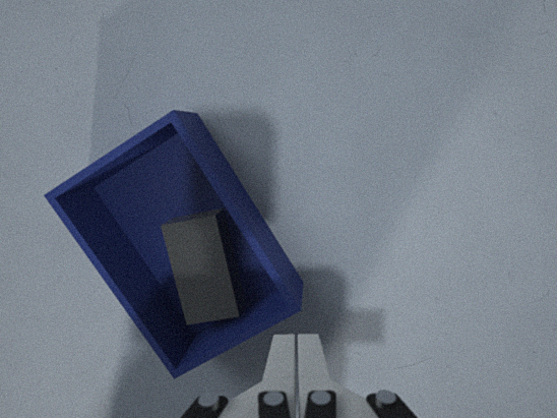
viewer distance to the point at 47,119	23 cm.
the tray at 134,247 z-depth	23 cm.
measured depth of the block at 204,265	21 cm.
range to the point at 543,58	19 cm.
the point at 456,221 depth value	21 cm.
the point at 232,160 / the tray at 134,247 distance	8 cm.
